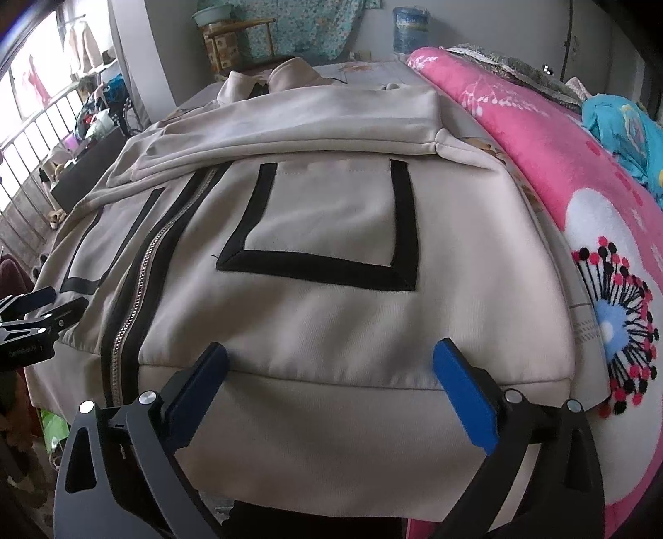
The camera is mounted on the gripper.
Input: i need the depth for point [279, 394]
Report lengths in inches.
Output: 4.2
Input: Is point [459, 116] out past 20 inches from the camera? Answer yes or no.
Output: no
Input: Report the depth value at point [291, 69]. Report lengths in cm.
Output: 31.8
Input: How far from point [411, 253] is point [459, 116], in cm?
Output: 24.5
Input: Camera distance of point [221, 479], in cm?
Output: 8.2
